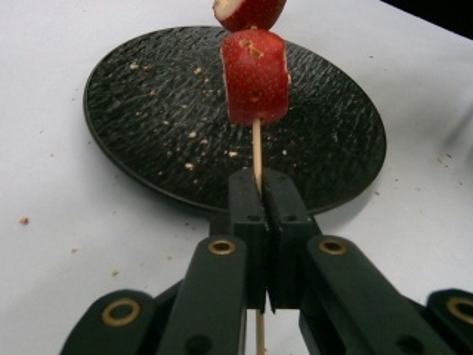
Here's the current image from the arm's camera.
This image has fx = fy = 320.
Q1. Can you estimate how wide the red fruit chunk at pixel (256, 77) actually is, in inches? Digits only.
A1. 0.7

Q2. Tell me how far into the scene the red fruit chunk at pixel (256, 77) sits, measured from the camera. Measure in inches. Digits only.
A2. 3.6

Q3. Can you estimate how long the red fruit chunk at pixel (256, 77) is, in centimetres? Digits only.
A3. 2.7

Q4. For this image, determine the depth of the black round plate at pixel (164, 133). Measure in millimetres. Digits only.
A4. 206

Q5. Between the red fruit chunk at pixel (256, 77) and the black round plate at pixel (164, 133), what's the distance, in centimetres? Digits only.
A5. 12.3

